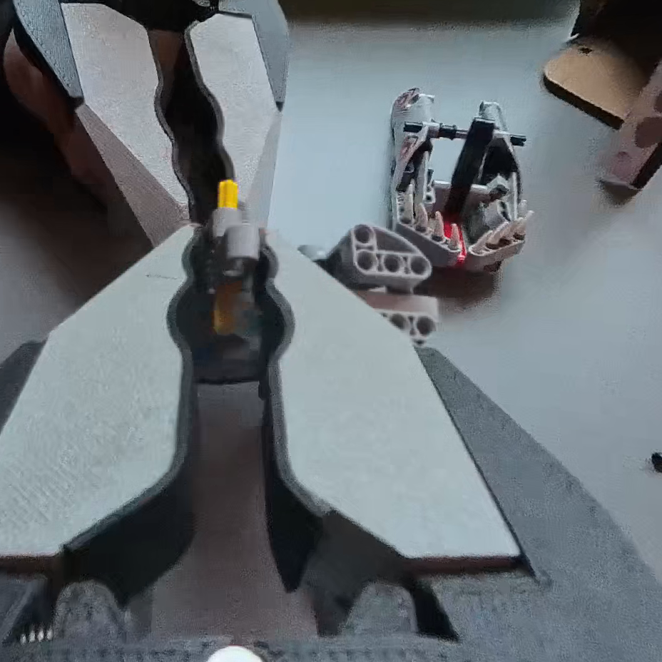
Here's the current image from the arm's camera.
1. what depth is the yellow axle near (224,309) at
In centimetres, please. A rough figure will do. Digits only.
14
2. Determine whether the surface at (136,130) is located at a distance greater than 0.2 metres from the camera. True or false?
False.
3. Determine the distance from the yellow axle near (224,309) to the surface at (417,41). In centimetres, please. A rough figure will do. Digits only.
31
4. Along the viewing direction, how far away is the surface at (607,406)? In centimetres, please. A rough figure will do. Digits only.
26
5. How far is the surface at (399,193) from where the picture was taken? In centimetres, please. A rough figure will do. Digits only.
28
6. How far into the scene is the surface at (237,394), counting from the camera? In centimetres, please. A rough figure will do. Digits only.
23
